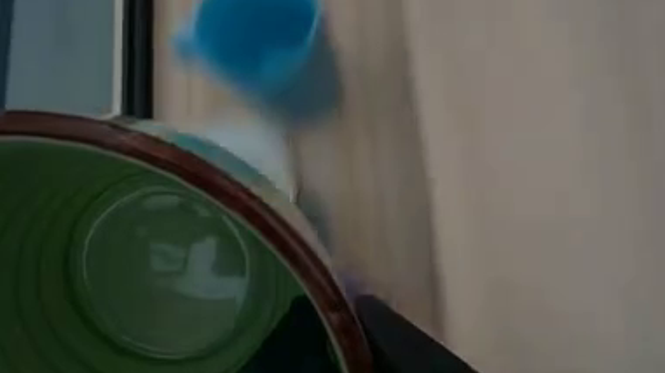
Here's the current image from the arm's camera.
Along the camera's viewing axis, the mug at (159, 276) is 16 centimetres out.
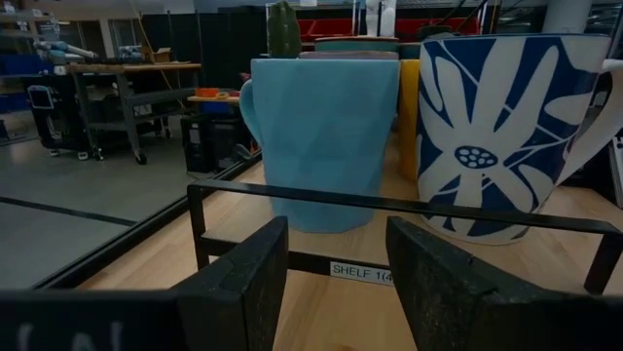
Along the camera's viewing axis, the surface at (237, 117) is 299 centimetres out.
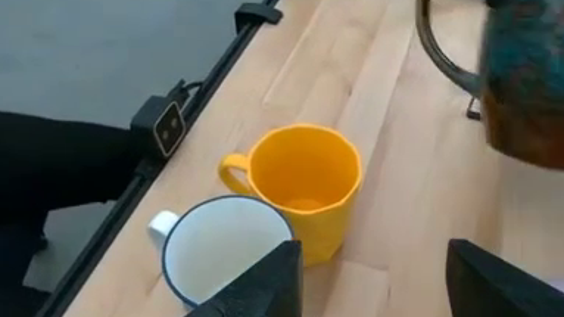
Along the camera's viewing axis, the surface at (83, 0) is 224 centimetres out.
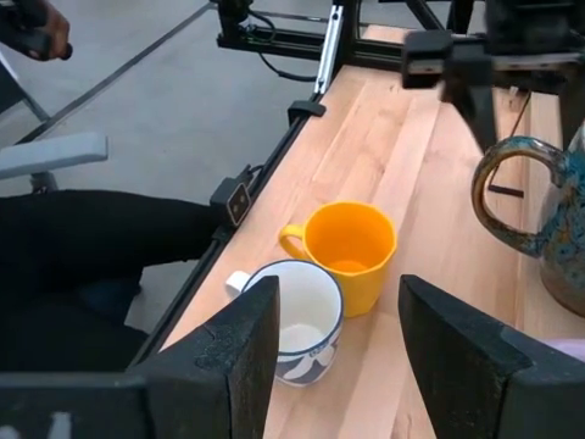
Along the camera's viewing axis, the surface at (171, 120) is 217 centimetres out.
